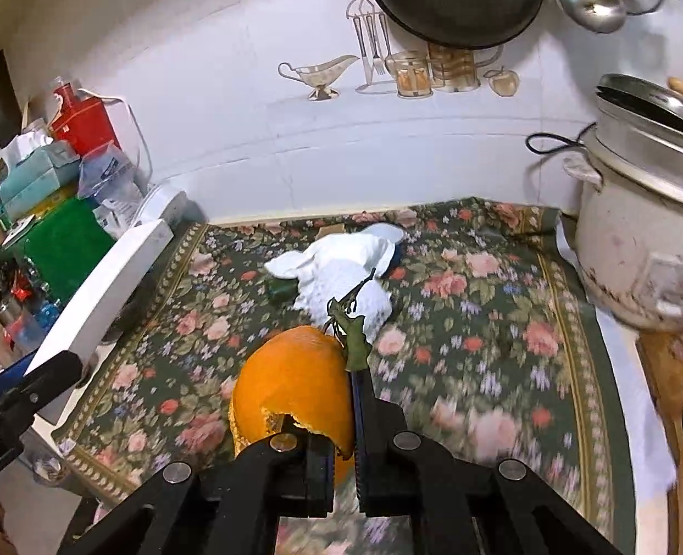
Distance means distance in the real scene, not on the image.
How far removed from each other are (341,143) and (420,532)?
1.783 ft

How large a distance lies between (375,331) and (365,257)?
109 mm

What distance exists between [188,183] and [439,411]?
63.6 centimetres

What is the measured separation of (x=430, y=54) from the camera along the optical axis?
1.288 feet

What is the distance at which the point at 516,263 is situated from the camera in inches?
18.03

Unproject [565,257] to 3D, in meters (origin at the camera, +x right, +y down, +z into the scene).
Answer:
(0.311, -0.030, 0.395)

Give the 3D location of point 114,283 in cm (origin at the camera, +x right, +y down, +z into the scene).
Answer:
(-13.6, 0.2, 17.0)

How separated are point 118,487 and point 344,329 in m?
0.395

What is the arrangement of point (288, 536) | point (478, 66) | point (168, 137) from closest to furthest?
point (288, 536)
point (478, 66)
point (168, 137)

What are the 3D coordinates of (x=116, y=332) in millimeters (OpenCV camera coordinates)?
(-403, 95, 504)

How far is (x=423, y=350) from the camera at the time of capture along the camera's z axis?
0.379 metres

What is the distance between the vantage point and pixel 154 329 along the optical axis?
51.3 cm

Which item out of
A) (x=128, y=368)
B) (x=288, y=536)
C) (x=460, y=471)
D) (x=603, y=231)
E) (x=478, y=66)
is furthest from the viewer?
(x=128, y=368)

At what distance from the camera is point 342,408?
95mm

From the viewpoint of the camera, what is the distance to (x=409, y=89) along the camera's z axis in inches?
17.17

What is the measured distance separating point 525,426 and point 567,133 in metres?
0.422

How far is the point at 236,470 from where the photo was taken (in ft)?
0.217

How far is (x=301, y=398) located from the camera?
0.093 meters

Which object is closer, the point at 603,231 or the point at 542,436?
the point at 542,436

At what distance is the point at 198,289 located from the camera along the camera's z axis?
1.888 ft

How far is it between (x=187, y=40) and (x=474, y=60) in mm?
468

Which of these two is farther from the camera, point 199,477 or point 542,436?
point 542,436

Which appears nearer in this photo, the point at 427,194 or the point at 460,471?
the point at 460,471
